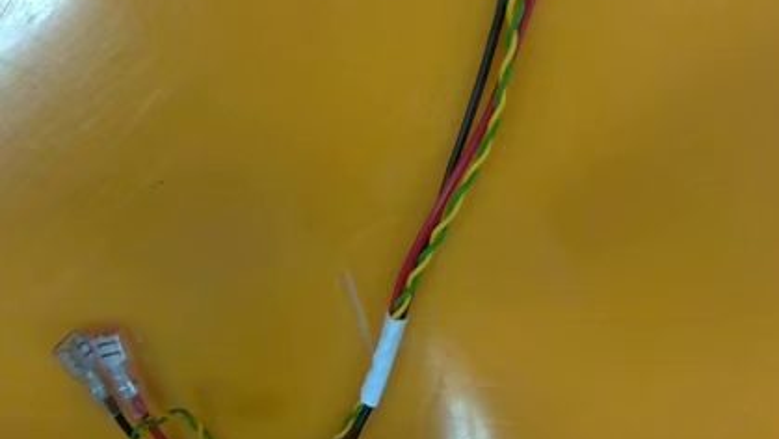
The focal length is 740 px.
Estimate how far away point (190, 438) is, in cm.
17.4
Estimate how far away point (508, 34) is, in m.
0.135
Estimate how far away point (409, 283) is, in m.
0.154
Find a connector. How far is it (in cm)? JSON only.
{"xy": [75, 354], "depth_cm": 16.3}
